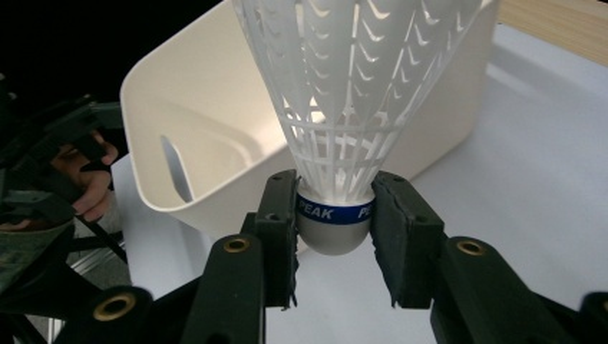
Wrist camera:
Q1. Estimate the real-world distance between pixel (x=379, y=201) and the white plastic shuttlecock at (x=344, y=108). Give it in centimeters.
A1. 3.3 cm.

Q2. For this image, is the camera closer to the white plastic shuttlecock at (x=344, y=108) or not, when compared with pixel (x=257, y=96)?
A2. Yes.

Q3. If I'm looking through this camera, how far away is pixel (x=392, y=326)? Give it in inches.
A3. 9.3 in.

